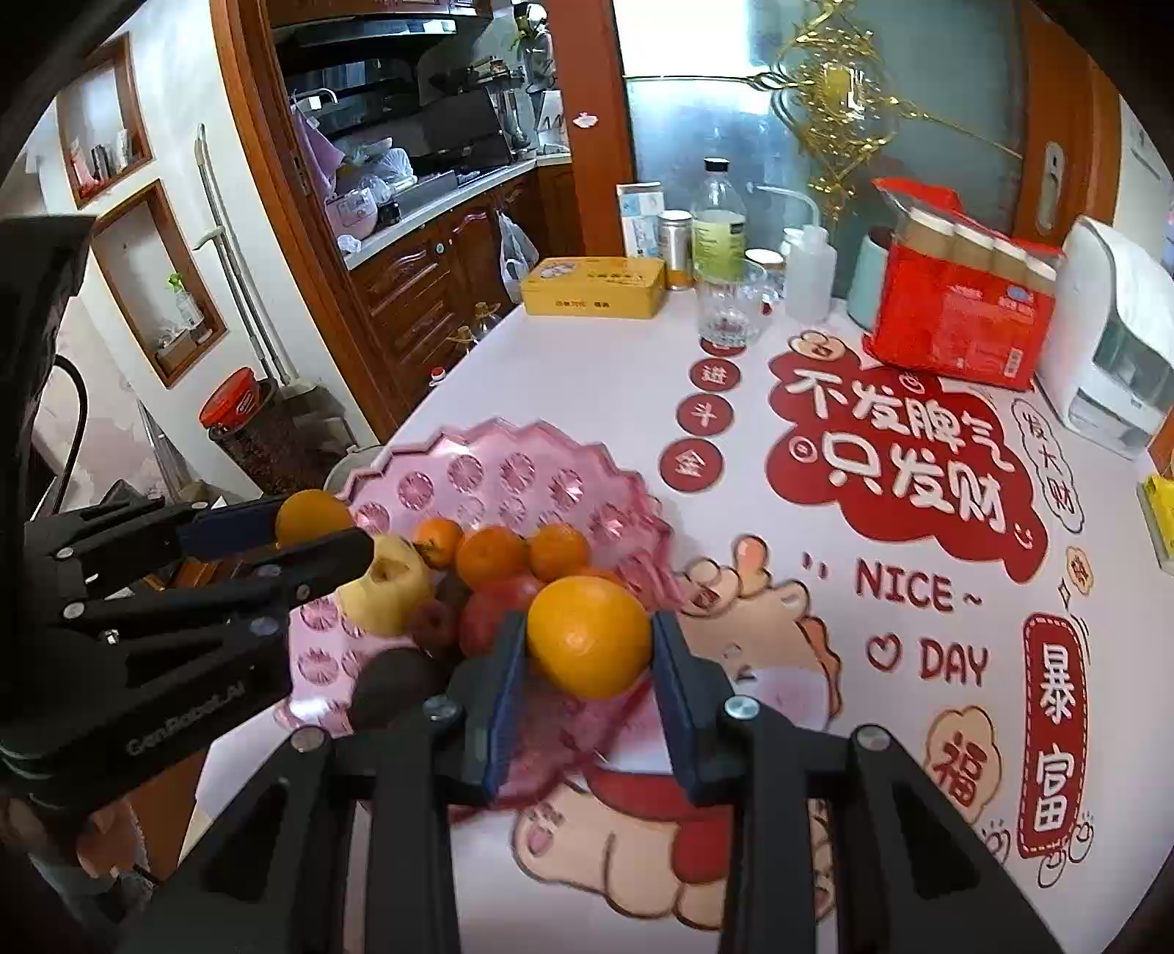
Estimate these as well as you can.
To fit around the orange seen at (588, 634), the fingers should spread 0.03 metres.
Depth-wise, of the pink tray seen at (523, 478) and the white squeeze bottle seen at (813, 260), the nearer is the pink tray.
